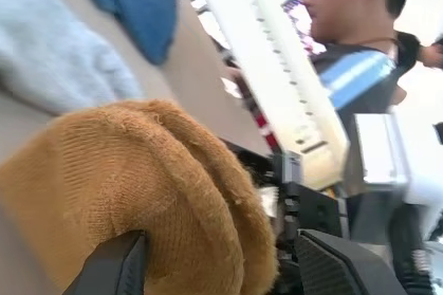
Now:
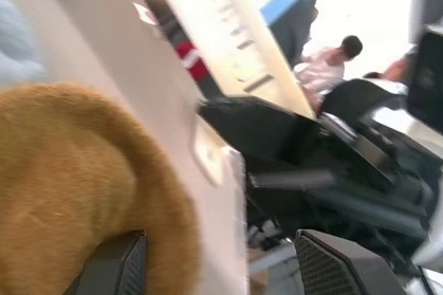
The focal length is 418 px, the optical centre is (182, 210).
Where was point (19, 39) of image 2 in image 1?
[134, 99]
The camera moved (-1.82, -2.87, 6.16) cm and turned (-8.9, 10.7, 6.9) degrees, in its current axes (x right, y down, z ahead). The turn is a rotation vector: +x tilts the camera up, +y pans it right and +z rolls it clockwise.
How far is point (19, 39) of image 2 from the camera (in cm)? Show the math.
In image 1: (134, 99)
Lens distortion: small
With the camera's turn undone = (134, 99) rotated by (8.9, -10.7, -6.9) degrees = (28, 31)
Shift in x = 28 − 19 = 9 px, too small to triangulate
Estimated depth ≈ 17.2 cm
